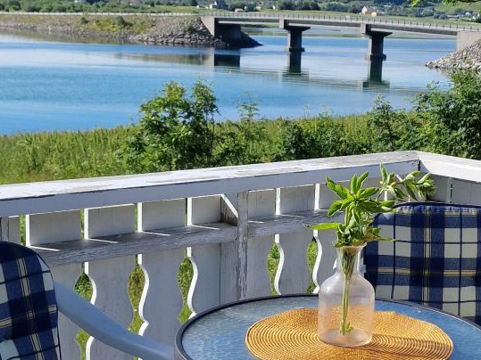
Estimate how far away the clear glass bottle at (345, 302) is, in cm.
192.9
